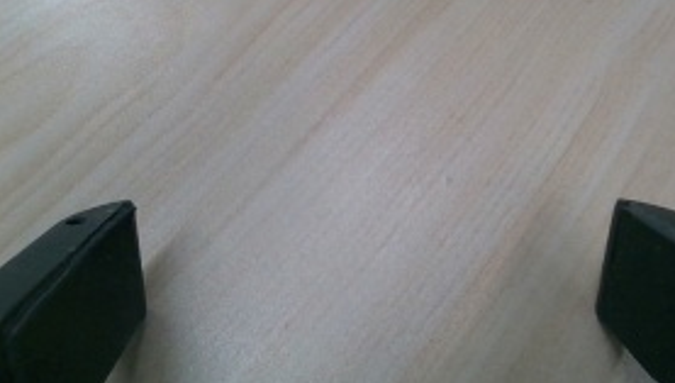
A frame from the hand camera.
Does the camera see point (98,274) from a shorter distance than point (279,101)? (yes/no)
yes
Does the camera see point (325,379) from a shorter distance than point (57,32)? (yes/no)
yes
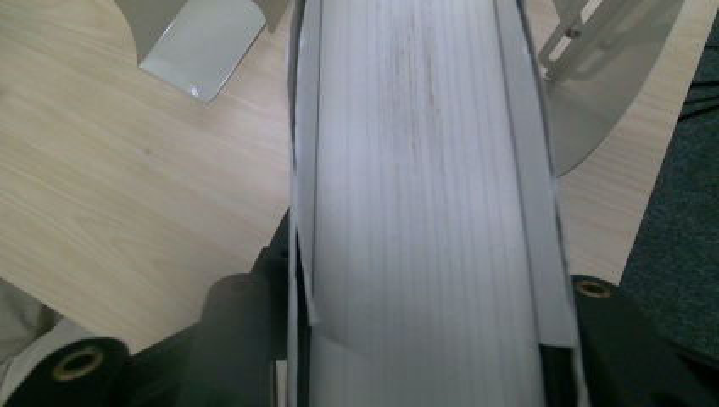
Does the camera see point (489,285) from a shorter distance than point (596,268)? (yes/no)
yes
Does the camera see point (565,219) from a shorter distance than point (401,226)? (yes/no)
no
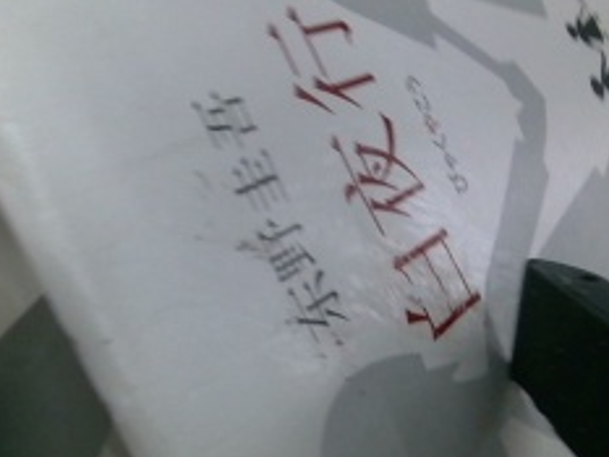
Does the camera see point (531,131) from a shorter distance than point (403,272)? (yes/no)
no
